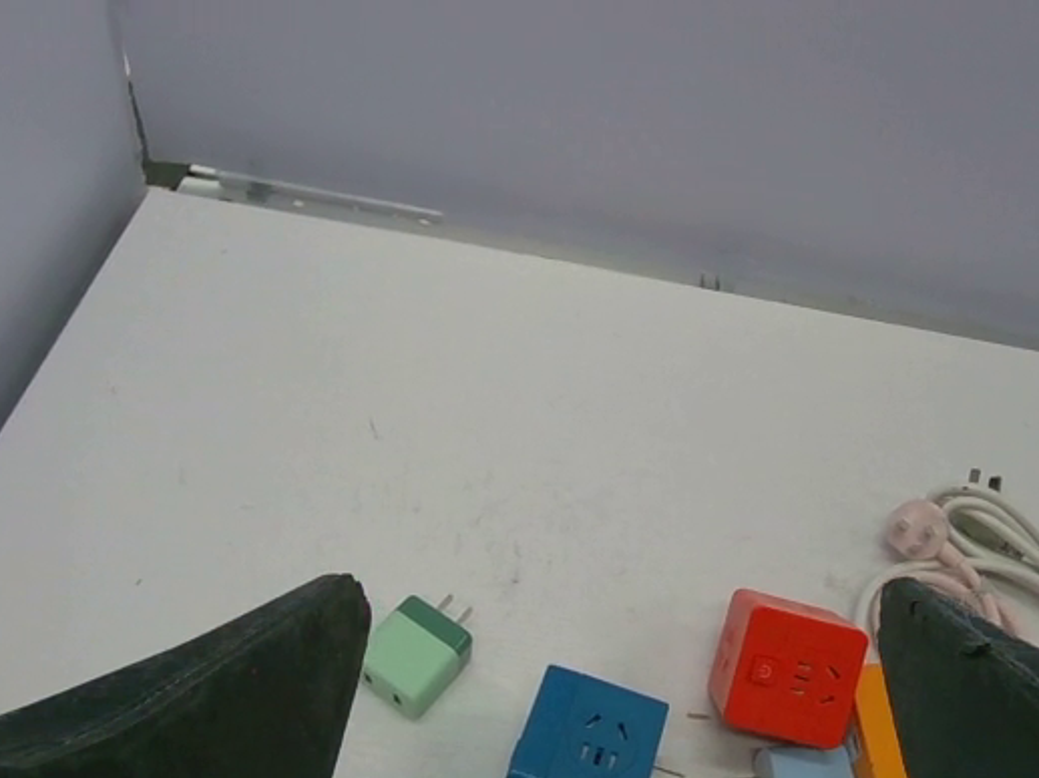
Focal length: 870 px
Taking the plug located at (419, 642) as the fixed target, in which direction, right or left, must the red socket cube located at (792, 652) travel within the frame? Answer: left
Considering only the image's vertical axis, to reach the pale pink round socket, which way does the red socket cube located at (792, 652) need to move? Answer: up
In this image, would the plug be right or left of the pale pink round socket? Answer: left
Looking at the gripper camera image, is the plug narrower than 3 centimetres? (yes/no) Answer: No.
